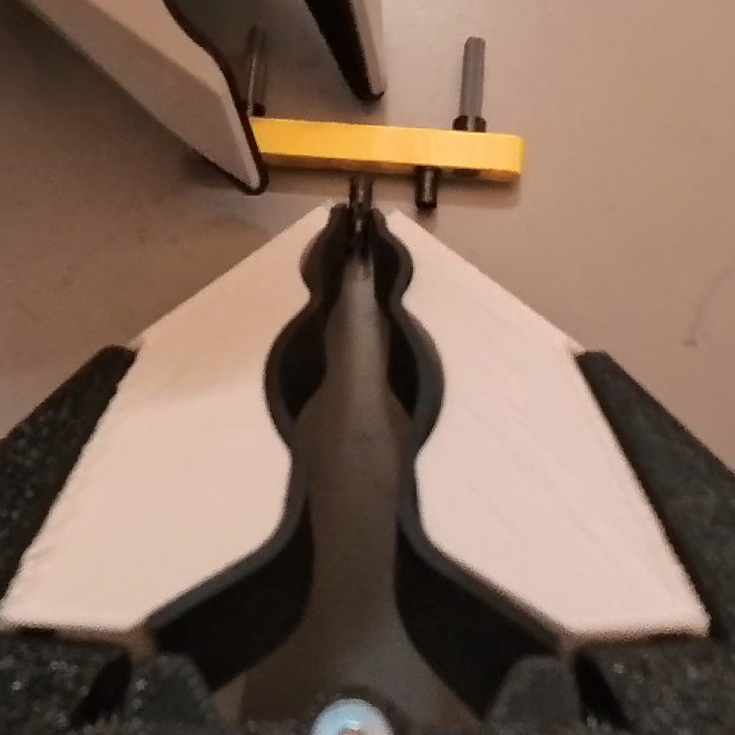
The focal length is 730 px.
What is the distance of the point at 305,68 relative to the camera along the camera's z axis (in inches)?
6.22

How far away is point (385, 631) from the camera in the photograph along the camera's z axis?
0.148 m

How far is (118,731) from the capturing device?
5.6 centimetres

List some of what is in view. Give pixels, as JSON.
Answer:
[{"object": "small black pin", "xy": [359, 199]}]

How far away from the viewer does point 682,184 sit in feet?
0.502

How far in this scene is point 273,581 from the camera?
72 millimetres

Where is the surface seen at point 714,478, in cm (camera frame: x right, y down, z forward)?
(3.7, 1.1, 8.0)

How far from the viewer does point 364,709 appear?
0.209ft

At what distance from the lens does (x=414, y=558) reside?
0.249ft

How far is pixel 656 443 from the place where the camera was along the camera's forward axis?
0.084m
